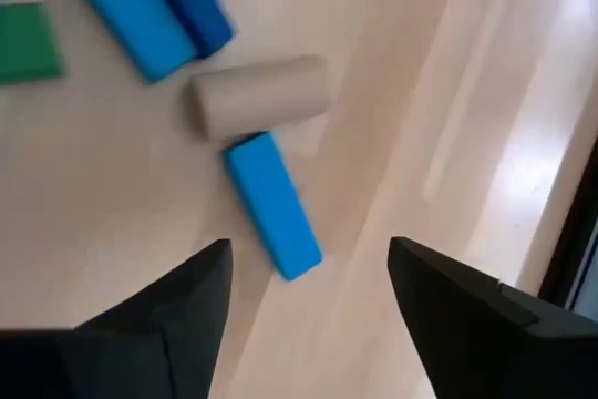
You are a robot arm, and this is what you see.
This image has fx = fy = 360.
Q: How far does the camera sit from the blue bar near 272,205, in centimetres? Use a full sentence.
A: The camera is separated from the blue bar near 272,205 by 18 centimetres.
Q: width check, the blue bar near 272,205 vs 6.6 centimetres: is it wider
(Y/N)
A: N
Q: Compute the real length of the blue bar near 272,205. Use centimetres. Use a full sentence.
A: Taking its longest dimension, the blue bar near 272,205 measures about 8 centimetres.
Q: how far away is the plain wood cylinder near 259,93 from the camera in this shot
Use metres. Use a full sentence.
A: Looking through the camera, the plain wood cylinder near 259,93 is about 0.16 metres away.
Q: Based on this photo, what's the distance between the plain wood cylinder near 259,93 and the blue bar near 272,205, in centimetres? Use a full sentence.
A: As the crow flies, the plain wood cylinder near 259,93 to the blue bar near 272,205 is 5 centimetres.
